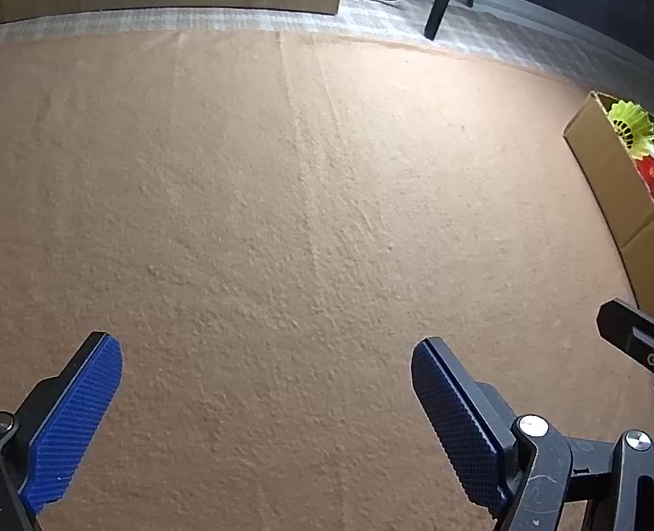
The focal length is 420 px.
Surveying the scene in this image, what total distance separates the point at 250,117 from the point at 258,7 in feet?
0.644

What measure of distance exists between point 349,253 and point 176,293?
116mm

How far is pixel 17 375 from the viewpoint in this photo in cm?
18.5

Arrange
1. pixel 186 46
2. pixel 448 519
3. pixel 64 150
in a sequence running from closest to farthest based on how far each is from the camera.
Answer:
pixel 448 519 < pixel 64 150 < pixel 186 46

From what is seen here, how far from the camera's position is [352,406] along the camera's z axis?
232 millimetres

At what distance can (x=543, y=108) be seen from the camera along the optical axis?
0.445m

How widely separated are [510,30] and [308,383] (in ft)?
2.074

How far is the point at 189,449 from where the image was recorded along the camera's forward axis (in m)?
0.198

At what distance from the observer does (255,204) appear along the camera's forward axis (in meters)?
0.279

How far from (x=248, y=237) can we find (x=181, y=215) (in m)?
0.048

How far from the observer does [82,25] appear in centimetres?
33.6

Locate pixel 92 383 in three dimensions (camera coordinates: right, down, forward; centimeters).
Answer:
(-5.7, 3.1, 8.9)

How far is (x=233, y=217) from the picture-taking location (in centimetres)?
27.0

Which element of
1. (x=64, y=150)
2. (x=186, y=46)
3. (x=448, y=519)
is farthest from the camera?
(x=186, y=46)

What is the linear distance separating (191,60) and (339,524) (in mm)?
384

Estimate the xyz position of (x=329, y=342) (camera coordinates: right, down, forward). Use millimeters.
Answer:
(2, 47, 247)

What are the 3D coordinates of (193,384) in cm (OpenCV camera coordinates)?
(-7.2, 6.8, 21.6)

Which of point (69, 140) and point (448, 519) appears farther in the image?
point (69, 140)

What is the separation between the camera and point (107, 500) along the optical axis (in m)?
0.172

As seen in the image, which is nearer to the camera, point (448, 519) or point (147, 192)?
point (448, 519)

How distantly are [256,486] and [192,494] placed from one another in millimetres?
34

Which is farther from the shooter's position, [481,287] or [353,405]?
[481,287]

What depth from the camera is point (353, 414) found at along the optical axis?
23.1 cm
